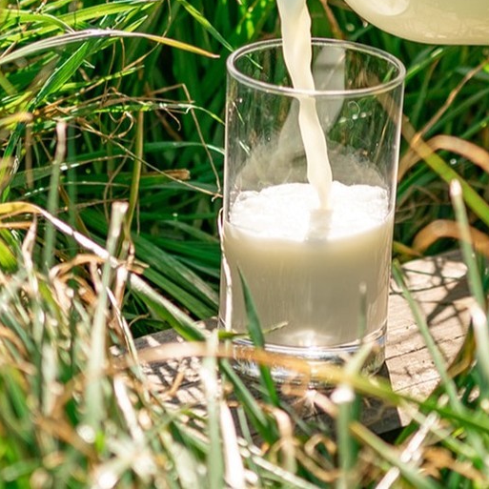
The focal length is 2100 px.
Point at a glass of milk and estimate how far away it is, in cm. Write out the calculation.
Pixel: (309, 206)
Opposite edges: (302, 378), (317, 39)
Size in pixels = √((317 - 302)² + (378 - 39)²) = 339 px
Physical size ≈ 14.2 cm
Depth = focal length · physical size / size in pixels = 2100 · 14.2 / 339 = 88.0 cm
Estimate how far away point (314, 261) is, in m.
0.861
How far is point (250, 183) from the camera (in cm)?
89.4
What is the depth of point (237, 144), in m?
0.890
